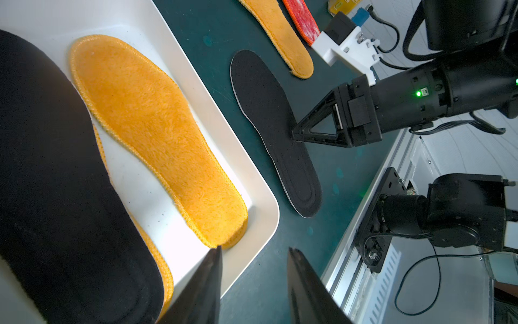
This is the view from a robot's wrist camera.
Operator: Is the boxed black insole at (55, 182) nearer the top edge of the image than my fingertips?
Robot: yes
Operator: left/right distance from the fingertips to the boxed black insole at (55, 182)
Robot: 143mm left
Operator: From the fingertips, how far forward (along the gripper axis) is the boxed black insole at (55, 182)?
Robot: 45mm
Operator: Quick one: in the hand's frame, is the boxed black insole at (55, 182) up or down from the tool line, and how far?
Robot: 15mm up
